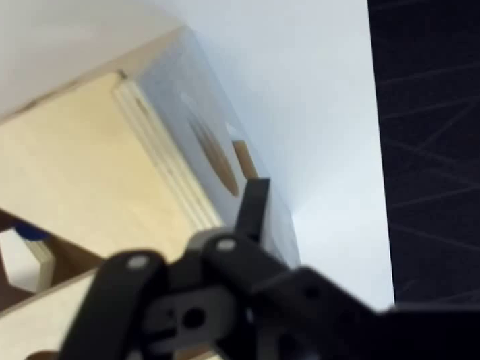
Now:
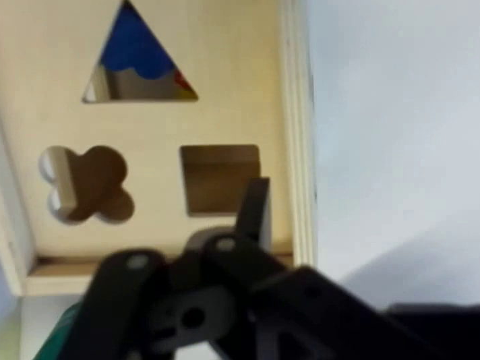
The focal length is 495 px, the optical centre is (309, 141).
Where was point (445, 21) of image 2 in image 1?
out of view
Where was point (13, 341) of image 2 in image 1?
out of view
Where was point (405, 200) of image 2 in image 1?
hidden
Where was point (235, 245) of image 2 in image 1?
on the gripper
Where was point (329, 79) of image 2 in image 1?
[166, 1]
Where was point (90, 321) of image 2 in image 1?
on the gripper
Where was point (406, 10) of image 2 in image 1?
out of view
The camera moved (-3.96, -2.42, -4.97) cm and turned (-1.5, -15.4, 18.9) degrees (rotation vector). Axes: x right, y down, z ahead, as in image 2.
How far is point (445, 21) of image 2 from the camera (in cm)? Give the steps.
Match in image 1: out of view, so can't triangulate
Depth ≈ 31.9 cm
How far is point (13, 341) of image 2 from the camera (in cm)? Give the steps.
Match in image 1: out of view, so can't triangulate
Depth ≈ 39.8 cm
